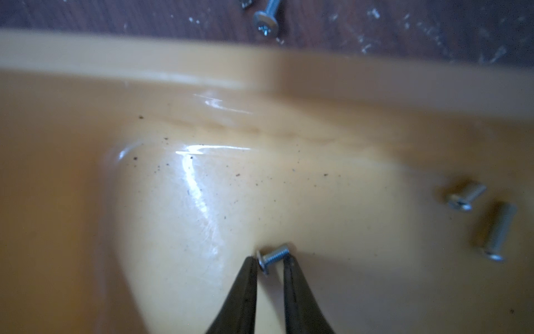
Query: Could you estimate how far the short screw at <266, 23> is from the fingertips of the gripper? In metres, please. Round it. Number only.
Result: 0.11
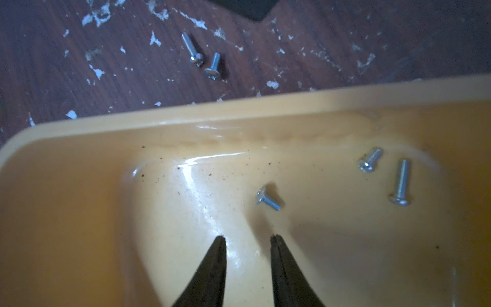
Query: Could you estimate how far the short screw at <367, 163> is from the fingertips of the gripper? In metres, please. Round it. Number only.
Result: 0.08
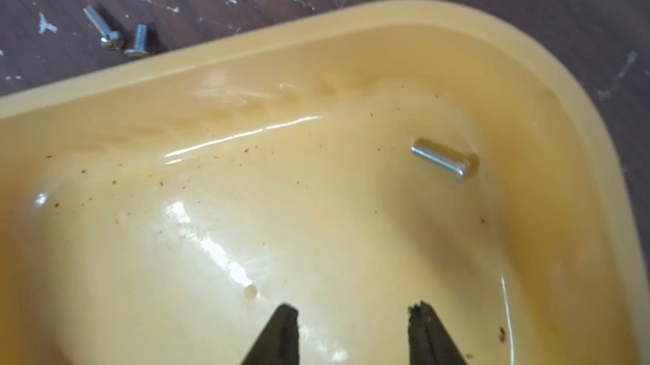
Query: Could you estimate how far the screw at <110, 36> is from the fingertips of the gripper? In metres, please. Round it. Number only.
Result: 0.16
